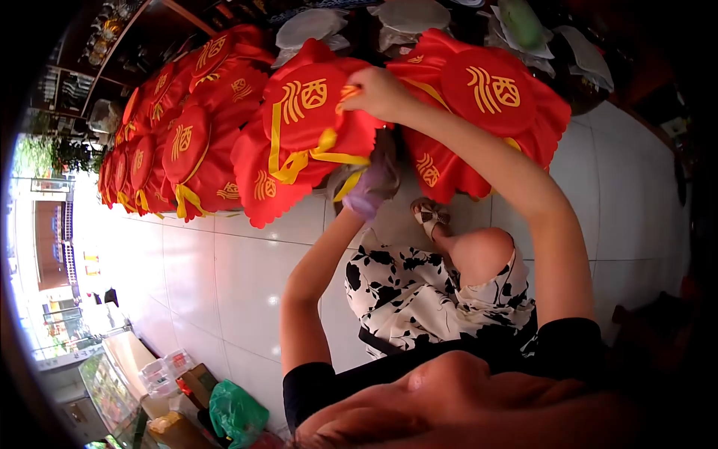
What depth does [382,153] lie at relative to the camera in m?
0.42

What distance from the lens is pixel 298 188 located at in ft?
1.43

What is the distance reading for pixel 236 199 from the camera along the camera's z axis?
0.53 meters

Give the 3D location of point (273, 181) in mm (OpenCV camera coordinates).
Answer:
(-181, -91, 465)

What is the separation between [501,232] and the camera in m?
0.31

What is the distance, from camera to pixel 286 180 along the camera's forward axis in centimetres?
40.5

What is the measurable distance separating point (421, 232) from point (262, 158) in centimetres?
61.1

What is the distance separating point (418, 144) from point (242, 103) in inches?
17.61

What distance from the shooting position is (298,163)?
0.41 metres

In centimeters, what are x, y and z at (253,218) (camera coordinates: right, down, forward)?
(-22.8, -1.3, 46.9)

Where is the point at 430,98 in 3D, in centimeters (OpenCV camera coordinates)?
(12.6, -21.8, 34.1)

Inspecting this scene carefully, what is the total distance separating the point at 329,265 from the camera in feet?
1.32

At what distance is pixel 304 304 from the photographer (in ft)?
1.18

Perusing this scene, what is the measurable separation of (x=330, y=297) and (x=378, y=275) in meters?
0.34

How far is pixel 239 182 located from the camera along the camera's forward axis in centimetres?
45.4

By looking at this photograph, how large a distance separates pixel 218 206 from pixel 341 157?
0.37 meters
